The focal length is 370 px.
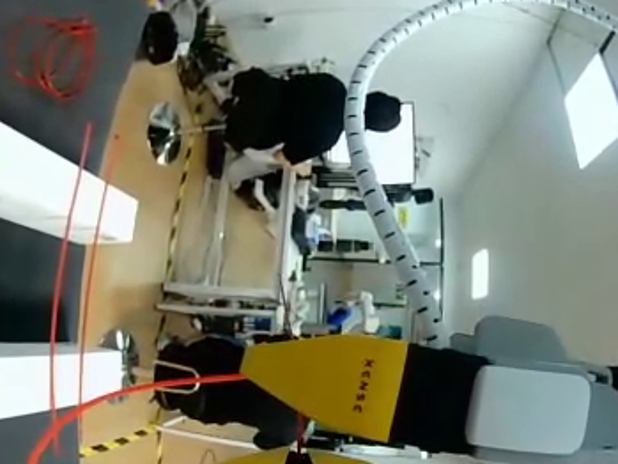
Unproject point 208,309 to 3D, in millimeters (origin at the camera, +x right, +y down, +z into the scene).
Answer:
(-633, 472, 2243)

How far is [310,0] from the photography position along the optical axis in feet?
7.848

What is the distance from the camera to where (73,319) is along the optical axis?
476 millimetres

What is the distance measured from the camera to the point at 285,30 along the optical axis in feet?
8.955

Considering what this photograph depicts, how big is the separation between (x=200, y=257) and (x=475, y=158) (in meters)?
3.855

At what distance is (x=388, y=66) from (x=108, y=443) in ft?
11.456

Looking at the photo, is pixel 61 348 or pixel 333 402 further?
pixel 61 348

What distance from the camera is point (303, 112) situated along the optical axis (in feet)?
5.538

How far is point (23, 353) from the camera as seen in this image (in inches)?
11.52

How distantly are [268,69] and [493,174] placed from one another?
122.06 inches

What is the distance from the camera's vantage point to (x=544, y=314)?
2.539m

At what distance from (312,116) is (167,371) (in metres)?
1.282

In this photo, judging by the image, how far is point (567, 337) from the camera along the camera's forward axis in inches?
82.97

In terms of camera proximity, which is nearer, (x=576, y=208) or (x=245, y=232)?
(x=576, y=208)

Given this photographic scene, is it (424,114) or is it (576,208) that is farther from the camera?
(424,114)

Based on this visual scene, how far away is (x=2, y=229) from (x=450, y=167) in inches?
210.47

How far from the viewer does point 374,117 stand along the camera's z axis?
168.2cm

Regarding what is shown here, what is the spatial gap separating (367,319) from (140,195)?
6.870 ft

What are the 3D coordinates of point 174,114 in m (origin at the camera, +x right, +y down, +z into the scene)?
(-0.823, -0.757, 2.150)

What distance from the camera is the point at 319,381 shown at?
3.70 inches

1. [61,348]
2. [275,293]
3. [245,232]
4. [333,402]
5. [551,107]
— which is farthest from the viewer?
[245,232]

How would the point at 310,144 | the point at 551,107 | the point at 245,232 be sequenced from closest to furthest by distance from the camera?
the point at 310,144
the point at 551,107
the point at 245,232

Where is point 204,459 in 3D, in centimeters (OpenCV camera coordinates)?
(-83.1, 176.7, 246.1)
